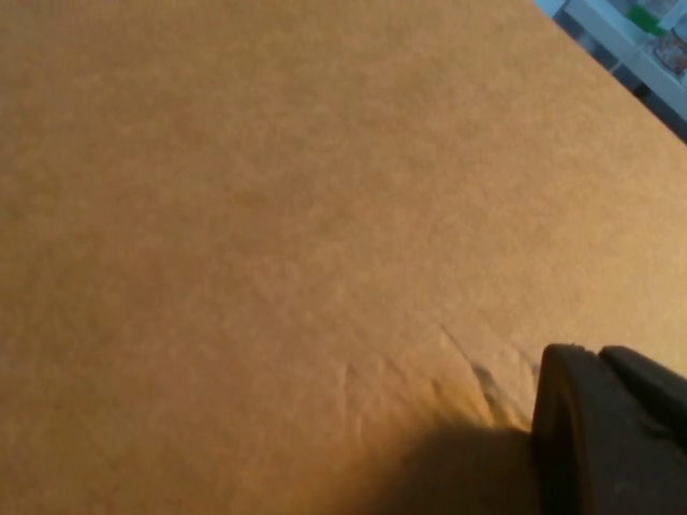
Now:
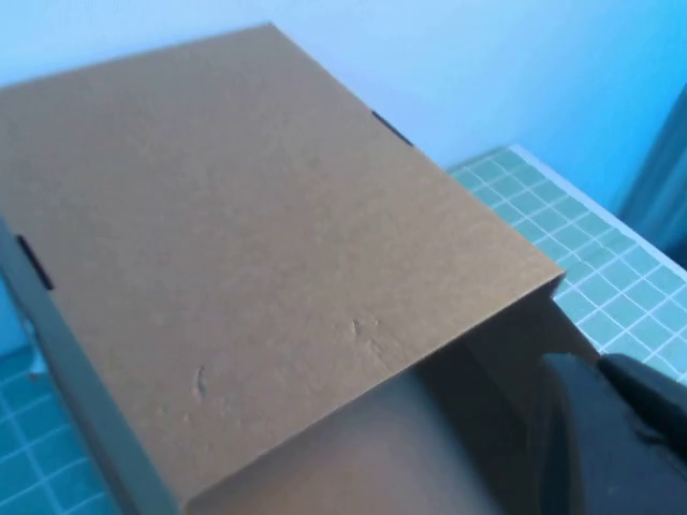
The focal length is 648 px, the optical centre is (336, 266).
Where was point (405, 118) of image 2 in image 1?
out of view
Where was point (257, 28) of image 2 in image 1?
out of view
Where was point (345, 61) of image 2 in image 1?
out of view
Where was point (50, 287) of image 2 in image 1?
out of view
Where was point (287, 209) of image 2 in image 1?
out of view
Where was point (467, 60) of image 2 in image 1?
out of view
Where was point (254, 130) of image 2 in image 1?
out of view
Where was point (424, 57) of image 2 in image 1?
out of view
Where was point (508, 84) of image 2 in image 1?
out of view
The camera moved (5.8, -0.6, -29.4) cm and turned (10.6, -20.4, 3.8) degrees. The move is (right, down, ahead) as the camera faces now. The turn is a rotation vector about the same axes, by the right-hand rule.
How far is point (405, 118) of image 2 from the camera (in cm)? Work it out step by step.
Match in image 1: out of view, so can't triangulate
Depth by eye ~ 73.5 cm
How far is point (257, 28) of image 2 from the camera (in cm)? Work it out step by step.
Match in image 1: out of view, so can't triangulate
Depth by eye ~ 56.5 cm
